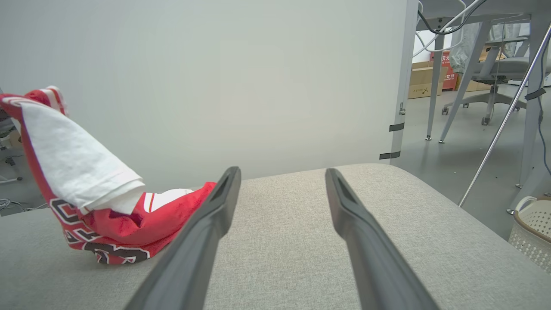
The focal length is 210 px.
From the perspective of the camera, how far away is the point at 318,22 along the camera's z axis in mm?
536

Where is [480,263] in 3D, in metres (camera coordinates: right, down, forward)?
(0.246, 0.131, 0.240)

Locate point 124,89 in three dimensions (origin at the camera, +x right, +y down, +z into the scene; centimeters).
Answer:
(-43.7, -18.9, 60.0)

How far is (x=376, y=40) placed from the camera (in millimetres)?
552

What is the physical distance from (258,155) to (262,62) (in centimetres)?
27.9

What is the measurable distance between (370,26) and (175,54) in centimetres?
52.2

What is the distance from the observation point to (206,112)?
0.628m

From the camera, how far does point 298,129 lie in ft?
2.128

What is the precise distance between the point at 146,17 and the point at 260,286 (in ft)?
2.170

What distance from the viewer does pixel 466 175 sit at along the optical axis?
114.6 cm

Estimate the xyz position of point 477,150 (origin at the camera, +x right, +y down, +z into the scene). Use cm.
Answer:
(135.8, -3.2, 136.8)

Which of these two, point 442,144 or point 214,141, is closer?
point 214,141

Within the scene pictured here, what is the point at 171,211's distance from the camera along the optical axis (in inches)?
11.77

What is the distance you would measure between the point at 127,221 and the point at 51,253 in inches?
7.70

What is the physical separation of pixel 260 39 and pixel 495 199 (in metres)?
1.336

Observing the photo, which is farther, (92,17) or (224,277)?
(92,17)

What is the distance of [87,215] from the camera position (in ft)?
0.798

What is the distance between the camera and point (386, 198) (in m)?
0.371

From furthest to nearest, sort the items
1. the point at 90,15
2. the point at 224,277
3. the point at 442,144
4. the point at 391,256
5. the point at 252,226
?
the point at 442,144
the point at 90,15
the point at 252,226
the point at 224,277
the point at 391,256

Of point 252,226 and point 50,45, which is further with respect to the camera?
point 50,45

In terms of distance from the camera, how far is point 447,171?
1.216m

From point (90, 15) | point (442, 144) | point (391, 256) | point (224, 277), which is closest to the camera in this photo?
point (391, 256)

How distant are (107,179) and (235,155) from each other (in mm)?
459
